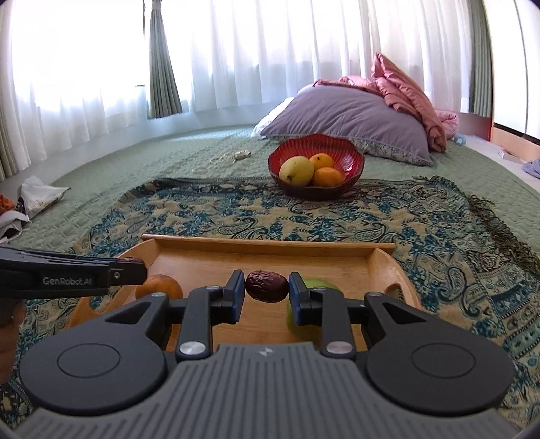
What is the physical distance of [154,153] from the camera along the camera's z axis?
3.745ft

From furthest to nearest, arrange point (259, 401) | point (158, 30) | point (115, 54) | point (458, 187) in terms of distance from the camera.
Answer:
1. point (158, 30)
2. point (115, 54)
3. point (458, 187)
4. point (259, 401)

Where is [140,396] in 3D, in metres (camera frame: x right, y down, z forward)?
(-0.026, 0.037, 0.037)

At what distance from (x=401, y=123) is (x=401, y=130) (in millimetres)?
43

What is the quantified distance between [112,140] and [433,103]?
2033mm

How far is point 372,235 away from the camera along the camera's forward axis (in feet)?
1.22

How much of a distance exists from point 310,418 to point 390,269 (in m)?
0.26

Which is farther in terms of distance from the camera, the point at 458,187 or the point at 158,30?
the point at 158,30

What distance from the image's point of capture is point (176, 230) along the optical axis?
1.405ft

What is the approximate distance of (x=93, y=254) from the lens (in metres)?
0.37

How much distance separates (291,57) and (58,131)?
1.41 meters

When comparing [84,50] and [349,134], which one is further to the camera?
[84,50]

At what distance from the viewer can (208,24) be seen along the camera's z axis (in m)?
1.31

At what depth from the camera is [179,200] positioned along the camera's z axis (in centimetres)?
54.5

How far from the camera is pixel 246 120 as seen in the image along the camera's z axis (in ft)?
5.41

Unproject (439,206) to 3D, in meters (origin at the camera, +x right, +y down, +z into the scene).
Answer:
(0.349, -0.019, 0.426)

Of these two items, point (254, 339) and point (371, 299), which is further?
point (254, 339)

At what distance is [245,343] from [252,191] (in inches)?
14.75

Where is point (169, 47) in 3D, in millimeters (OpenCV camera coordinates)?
(-699, -1192, 1395)

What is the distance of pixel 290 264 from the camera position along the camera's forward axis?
31.8 centimetres

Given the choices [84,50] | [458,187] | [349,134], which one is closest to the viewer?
[458,187]

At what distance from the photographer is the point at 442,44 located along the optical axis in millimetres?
1024

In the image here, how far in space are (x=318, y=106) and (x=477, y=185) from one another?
0.65 m
